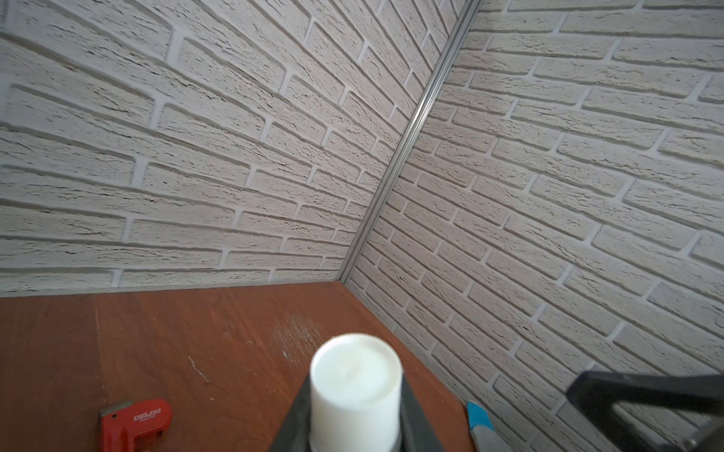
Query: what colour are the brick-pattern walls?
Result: white or off-white
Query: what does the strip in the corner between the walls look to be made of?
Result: shiny metal, or a metal-look trim
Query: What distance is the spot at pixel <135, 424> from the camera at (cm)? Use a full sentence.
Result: The spot at pixel <135, 424> lies at roughly 26.9 centimetres from the camera.
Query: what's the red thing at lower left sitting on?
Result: The red object is on the reddish-brown tabletop.
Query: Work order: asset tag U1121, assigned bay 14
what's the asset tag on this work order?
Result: The asset tag is U1121.
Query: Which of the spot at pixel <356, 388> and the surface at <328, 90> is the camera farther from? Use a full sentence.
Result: Between the spot at pixel <356, 388> and the surface at <328, 90>, the greater distance from the camera belongs to the surface at <328, 90>.
